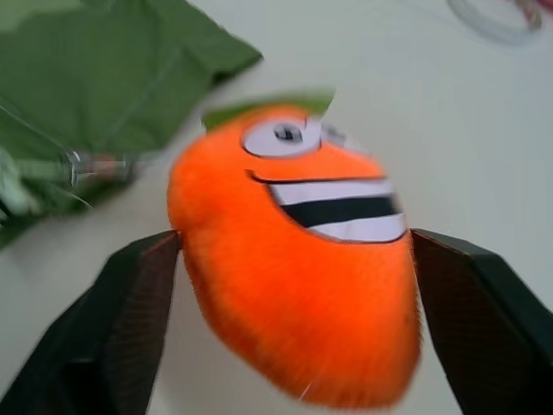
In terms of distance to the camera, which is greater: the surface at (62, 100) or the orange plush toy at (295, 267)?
the surface at (62, 100)
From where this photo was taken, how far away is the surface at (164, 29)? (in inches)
about 8.8 in
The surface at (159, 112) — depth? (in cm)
about 19.6 cm
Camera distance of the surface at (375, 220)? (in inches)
about 3.8 in
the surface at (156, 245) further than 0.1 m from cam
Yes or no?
no
